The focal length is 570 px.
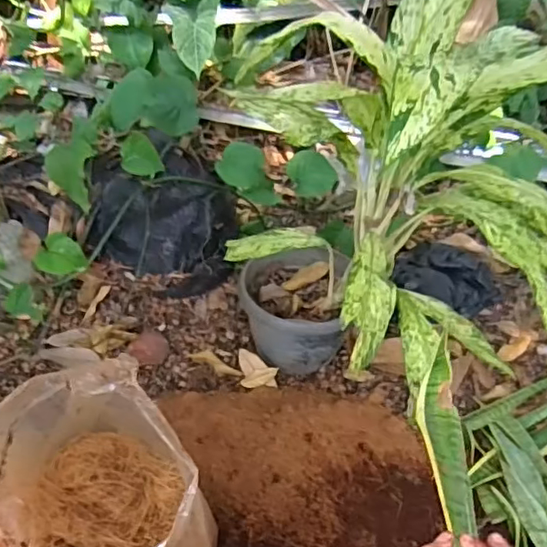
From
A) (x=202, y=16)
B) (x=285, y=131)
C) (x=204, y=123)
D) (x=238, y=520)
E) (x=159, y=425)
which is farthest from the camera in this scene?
(x=204, y=123)

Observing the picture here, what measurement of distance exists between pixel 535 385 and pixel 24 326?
1012 mm

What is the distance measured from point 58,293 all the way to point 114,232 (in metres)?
0.175

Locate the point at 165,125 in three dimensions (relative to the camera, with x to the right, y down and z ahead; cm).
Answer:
(-23.7, -31.0, 126.5)

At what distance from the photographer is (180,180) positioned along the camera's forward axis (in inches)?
47.00

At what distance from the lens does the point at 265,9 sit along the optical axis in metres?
1.768

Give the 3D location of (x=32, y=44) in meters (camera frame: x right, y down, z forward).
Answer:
(-0.717, -0.666, 1.733)

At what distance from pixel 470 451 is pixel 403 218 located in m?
0.432

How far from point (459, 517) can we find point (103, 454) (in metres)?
0.413

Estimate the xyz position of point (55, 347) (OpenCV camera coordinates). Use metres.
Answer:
(-0.447, 0.151, 1.116)

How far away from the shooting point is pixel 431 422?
56.4 cm

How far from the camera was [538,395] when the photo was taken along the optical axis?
1108 mm

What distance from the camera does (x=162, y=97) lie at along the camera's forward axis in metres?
1.263

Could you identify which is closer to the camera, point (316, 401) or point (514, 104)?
point (316, 401)

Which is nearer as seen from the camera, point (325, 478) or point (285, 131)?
point (285, 131)

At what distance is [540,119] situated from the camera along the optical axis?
1.672m

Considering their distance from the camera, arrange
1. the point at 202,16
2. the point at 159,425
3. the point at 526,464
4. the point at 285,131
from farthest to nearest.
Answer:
the point at 202,16, the point at 526,464, the point at 285,131, the point at 159,425

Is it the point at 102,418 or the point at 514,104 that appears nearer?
the point at 102,418

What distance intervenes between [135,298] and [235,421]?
389 mm

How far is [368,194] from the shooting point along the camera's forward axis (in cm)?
92.1

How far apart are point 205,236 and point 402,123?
60.3cm

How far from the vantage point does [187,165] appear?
1.242 meters

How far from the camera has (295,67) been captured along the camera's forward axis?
1766mm
